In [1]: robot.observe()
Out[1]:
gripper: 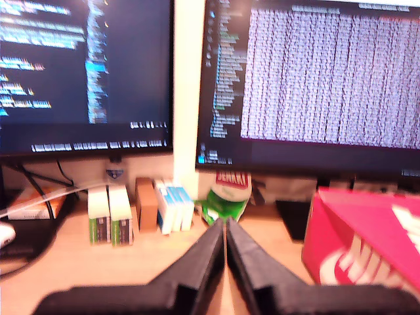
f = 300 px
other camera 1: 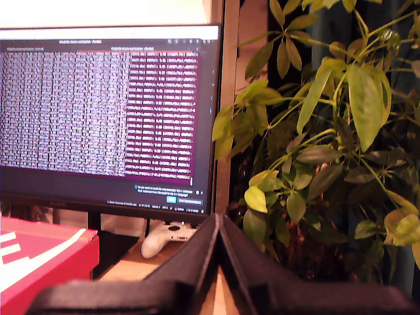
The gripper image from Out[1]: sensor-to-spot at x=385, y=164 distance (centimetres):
53.2
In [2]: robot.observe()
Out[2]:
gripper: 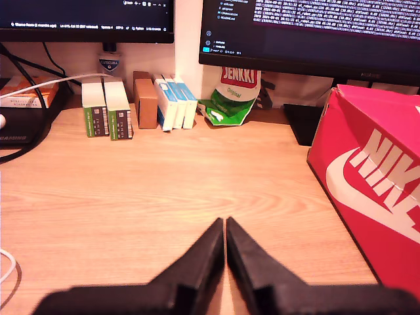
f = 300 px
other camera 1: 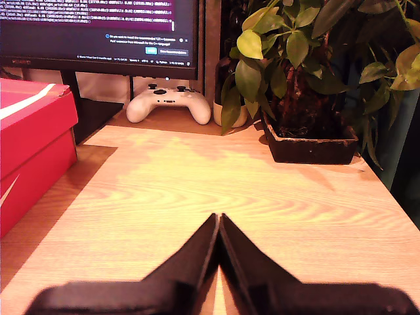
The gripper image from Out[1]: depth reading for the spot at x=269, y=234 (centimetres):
55.1
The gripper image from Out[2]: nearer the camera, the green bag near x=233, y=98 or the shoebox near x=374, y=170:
shoebox
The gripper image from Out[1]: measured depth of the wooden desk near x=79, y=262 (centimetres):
43.1
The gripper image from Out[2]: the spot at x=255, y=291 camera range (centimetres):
7.3
